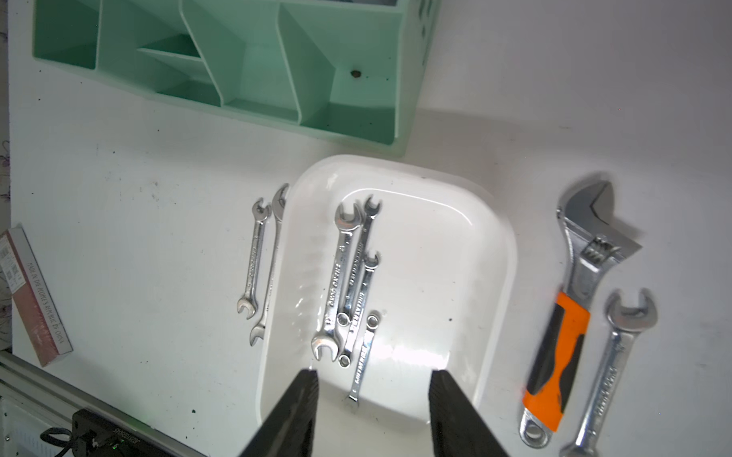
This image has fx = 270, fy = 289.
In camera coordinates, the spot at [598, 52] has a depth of 19.9 centimetres.
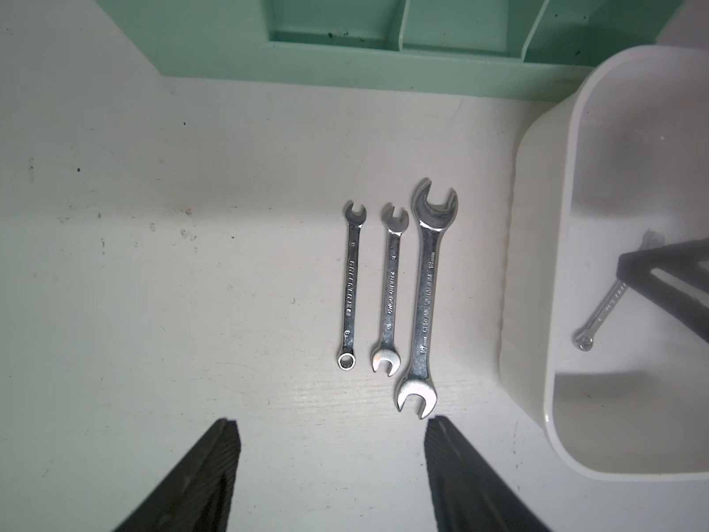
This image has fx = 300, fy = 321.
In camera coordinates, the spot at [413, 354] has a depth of 24.1 centimetres.
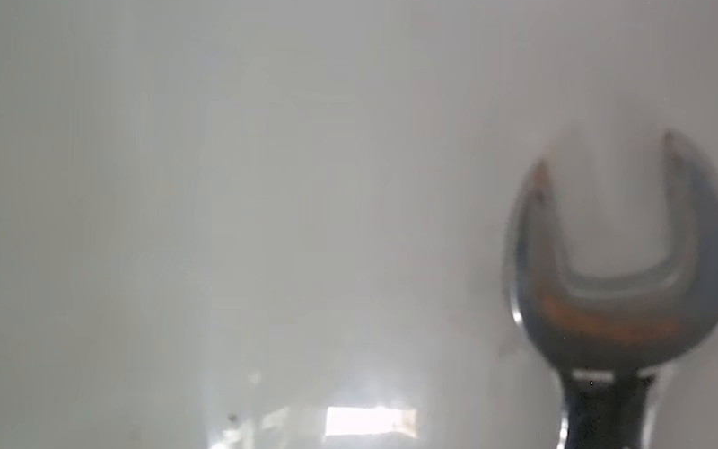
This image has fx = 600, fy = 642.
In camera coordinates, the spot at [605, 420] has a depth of 6.9 centimetres.
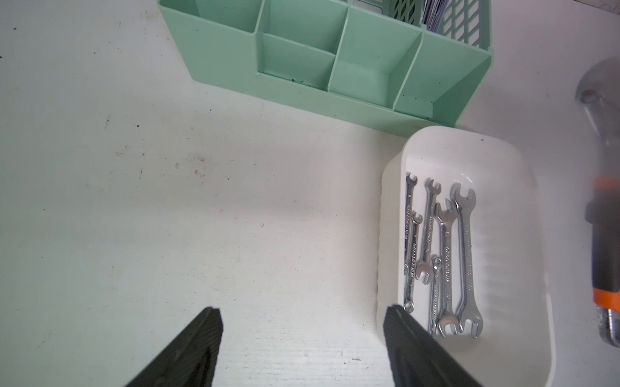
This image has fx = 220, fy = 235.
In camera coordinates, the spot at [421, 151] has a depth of 28.1 centimetres.
